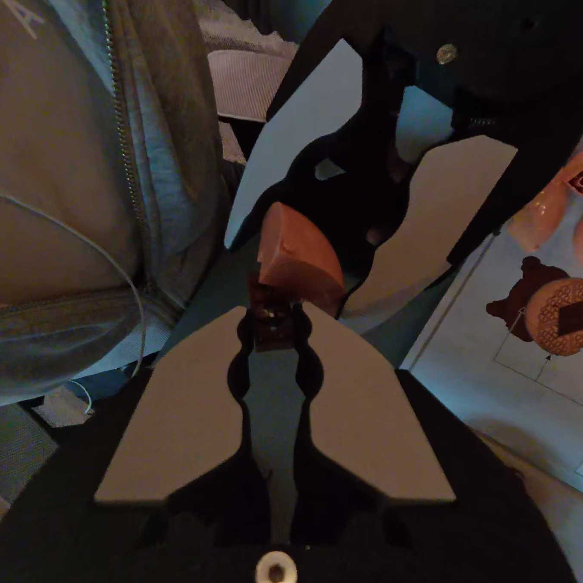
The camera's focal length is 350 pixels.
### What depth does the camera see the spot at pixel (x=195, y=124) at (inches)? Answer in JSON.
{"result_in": 9.2}

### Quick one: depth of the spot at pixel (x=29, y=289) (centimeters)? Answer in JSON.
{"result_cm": 18.8}

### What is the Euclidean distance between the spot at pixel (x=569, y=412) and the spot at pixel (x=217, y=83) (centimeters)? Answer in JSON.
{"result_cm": 51.1}

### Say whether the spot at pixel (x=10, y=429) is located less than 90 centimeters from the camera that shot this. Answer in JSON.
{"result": true}

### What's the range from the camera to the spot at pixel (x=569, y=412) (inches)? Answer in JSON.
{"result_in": 8.3}

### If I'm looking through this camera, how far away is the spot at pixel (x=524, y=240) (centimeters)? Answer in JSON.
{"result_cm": 25.3}

